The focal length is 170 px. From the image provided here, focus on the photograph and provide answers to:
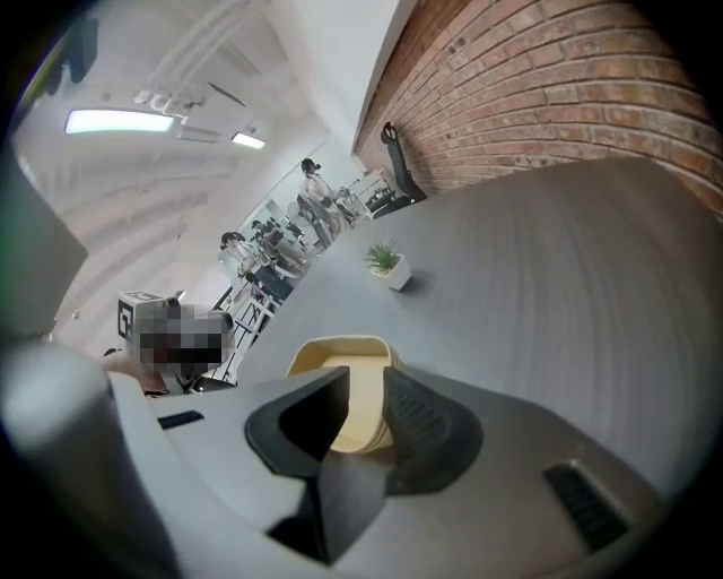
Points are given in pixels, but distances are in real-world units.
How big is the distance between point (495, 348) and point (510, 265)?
12.0 centimetres

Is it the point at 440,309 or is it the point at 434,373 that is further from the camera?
the point at 440,309

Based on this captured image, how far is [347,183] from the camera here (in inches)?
161.49

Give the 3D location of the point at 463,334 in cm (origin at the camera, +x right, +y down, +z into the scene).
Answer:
(11.2, 5.8, 18.0)

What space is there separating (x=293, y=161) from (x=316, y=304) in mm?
4848

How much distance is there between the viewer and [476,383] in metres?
0.138

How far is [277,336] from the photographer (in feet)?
1.665

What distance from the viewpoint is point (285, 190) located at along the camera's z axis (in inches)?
155.88

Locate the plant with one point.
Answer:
(391, 264)

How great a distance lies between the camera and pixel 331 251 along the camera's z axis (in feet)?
2.482

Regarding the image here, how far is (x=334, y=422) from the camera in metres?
0.083

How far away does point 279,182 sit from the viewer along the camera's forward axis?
12.491ft

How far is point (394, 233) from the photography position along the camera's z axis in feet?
1.562

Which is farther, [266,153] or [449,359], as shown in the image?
[266,153]

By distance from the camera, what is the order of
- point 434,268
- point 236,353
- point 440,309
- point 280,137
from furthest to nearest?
point 280,137 > point 236,353 > point 434,268 > point 440,309

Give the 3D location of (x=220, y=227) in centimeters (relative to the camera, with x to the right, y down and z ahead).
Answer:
(-433.4, -167.2, 394.5)

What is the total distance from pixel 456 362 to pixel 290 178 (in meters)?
5.126

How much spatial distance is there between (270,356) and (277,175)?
4.970 metres
